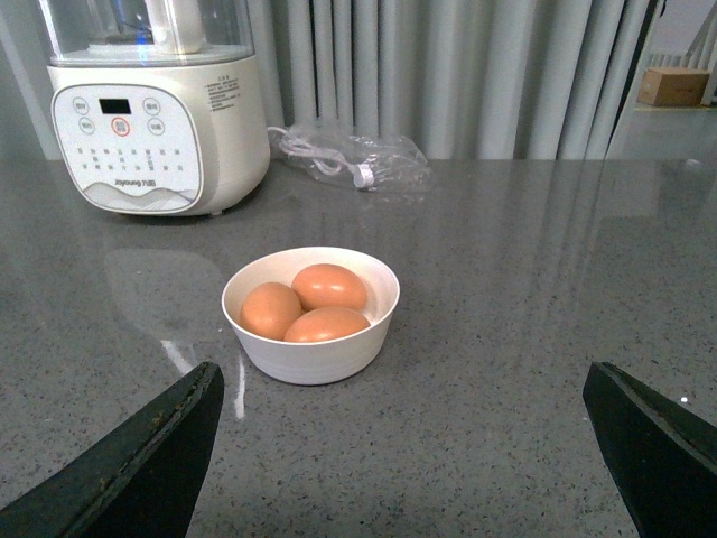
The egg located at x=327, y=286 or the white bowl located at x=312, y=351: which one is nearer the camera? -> the white bowl
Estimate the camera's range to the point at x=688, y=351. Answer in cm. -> approximately 30.9cm
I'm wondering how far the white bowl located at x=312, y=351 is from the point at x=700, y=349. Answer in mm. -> approximately 273mm
